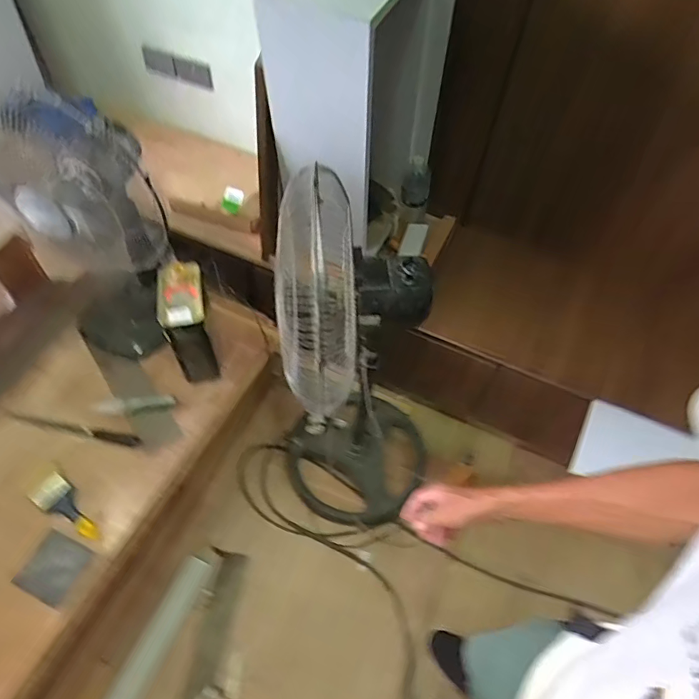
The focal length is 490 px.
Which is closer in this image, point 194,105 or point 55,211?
point 55,211

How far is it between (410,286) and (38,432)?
88.6 centimetres

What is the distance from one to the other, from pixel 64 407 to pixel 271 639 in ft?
2.430

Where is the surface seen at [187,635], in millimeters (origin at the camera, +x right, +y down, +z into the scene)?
(-386, 683, 1160)

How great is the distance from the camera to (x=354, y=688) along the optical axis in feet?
3.767

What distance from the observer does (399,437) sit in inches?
56.16

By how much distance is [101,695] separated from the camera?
3.509ft

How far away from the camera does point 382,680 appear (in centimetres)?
115.8

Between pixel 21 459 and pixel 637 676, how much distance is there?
3.796ft

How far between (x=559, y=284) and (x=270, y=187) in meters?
0.774

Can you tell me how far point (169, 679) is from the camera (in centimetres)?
110.9

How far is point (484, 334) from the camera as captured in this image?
5.014 feet

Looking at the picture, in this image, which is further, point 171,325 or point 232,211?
point 232,211

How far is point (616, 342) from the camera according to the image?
4.699 ft

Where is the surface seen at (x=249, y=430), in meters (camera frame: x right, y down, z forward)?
(-0.285, 0.231, 1.382)

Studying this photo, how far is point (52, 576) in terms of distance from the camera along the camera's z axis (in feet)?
2.989

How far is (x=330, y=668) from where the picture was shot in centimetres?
116.7

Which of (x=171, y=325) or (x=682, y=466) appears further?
(x=171, y=325)

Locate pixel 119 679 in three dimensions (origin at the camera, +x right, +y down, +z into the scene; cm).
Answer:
(-51.9, 74.2, 109.4)

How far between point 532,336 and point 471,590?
2.455 feet

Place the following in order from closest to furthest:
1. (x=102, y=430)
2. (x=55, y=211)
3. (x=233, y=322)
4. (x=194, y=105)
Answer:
(x=55, y=211)
(x=102, y=430)
(x=233, y=322)
(x=194, y=105)

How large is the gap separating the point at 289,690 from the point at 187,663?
0.802 ft

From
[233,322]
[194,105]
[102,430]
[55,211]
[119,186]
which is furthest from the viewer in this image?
[194,105]
